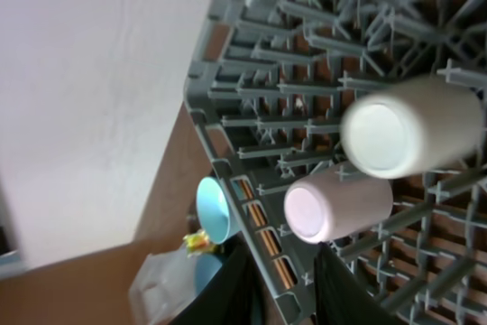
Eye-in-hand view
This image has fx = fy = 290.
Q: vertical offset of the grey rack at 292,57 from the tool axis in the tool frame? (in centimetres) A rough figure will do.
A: Up by 4 centimetres.
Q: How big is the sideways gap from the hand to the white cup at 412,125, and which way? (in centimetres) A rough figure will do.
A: Right by 8 centimetres.
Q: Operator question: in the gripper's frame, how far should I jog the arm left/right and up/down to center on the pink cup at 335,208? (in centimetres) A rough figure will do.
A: Right by 5 centimetres, down by 6 centimetres.
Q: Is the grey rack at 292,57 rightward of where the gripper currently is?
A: Yes.
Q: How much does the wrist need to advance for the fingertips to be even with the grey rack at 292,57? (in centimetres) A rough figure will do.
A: 28 centimetres.
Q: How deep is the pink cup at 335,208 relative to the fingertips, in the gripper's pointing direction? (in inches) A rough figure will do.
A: 5 inches.
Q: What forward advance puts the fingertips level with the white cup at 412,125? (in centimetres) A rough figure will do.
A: 10 centimetres.
